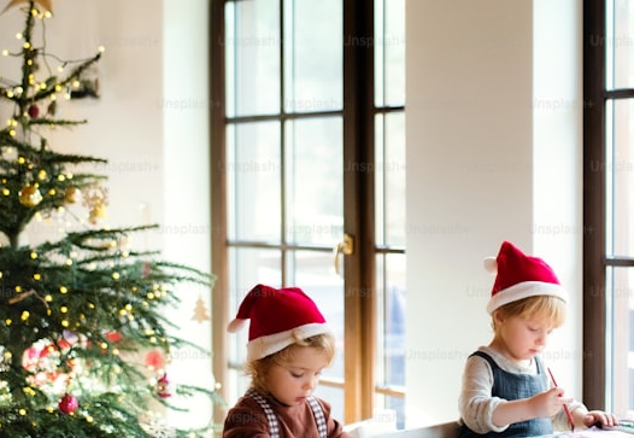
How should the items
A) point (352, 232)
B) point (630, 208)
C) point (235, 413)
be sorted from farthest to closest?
point (352, 232) → point (630, 208) → point (235, 413)

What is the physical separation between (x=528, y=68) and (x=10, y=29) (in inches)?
121

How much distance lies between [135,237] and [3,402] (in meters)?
1.55

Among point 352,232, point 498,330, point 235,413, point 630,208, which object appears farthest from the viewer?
point 352,232

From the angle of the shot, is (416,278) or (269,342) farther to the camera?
(416,278)

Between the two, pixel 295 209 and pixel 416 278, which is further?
pixel 295 209

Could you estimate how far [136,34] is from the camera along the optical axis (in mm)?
4931

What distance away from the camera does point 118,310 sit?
11.2 feet

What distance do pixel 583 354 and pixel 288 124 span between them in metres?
1.62

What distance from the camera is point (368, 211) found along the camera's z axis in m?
4.27

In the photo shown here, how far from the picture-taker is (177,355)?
463cm

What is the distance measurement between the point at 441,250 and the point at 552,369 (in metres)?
0.52

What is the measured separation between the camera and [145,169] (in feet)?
16.1

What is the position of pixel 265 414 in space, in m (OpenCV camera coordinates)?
(-0.10, 0.40, 2.38)

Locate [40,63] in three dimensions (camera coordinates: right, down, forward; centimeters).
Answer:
(-127, -71, 546)

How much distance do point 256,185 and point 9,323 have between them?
1673 mm

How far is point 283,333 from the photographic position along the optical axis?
2.42 m

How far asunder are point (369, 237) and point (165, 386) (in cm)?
104

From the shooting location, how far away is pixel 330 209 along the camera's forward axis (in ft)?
14.5

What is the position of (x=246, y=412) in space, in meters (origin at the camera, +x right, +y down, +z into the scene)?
(-0.14, 0.39, 2.36)

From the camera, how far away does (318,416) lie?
2.51 metres

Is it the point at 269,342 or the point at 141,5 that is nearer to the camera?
the point at 269,342

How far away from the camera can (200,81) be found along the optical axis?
16.2 feet
